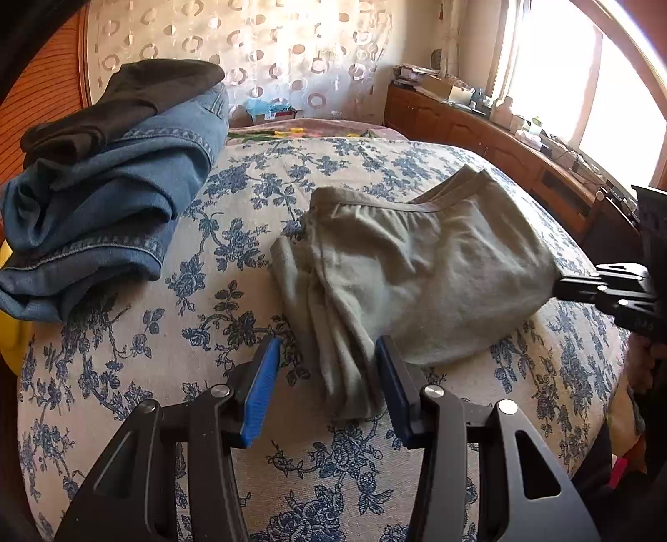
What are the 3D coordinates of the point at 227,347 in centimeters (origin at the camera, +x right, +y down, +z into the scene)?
(-5.2, 3.5, 12.5)

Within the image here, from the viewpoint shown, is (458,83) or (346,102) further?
(346,102)

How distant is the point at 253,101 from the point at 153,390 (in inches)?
78.12

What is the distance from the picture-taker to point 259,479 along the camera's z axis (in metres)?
0.08

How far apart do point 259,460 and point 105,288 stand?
0.16 metres

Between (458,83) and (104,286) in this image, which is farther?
(458,83)

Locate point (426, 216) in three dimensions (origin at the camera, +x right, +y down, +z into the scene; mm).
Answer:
(68, -45, 167)

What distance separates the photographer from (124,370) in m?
0.10

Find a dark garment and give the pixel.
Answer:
(125,100)

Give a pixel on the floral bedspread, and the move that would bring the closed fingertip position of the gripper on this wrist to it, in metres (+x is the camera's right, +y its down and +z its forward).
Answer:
(299, 445), offset (-0.012, 0.038, -0.033)

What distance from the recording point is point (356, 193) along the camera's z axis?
0.16 metres

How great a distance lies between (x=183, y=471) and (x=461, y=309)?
0.17m

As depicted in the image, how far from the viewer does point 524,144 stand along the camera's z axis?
92.3cm

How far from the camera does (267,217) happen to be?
0.657 ft

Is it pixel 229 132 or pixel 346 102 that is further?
pixel 346 102

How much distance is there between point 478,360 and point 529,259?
8.6cm

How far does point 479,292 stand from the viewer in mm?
137

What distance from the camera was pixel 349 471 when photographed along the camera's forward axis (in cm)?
9.1

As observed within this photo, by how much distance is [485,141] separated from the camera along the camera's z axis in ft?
3.68
